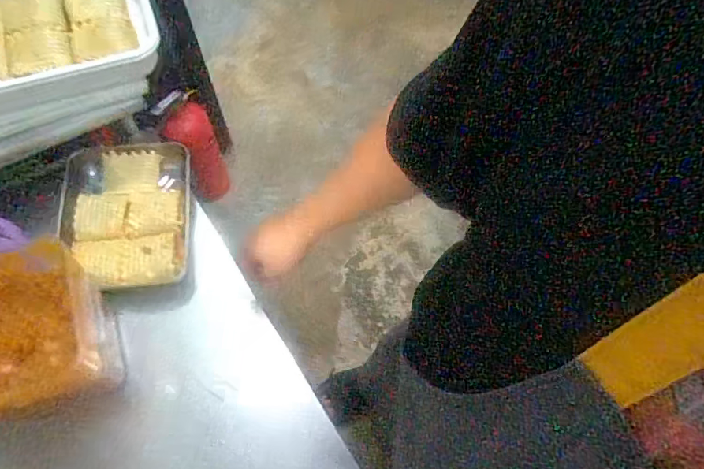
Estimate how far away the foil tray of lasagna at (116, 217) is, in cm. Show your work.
Endpoints: (123, 144), (123, 292)
True span ≈ 23.4 cm
Span in pixels = 292 - 144 = 148 px
Focal length ≈ 480 px
Distance from the camera = focal length × true span / span in pixels = 480 × 23.4 / 148 = 75.9 cm
